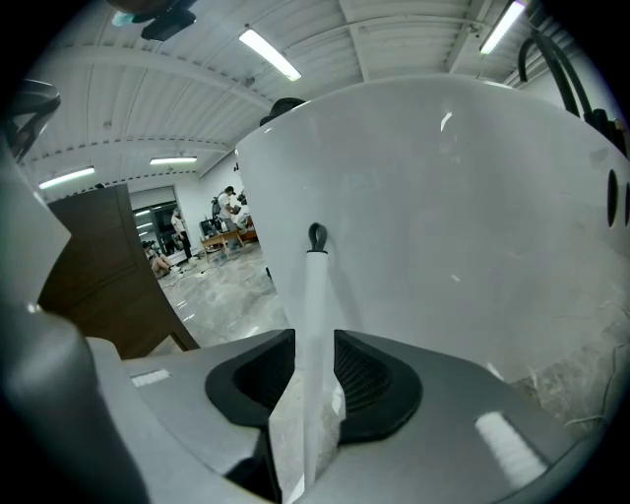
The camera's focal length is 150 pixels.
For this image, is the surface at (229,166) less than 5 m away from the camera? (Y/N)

Y.

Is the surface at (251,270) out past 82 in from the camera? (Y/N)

N.

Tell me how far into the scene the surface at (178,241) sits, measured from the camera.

Close to 3304 mm.

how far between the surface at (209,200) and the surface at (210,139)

I get 2037 mm.

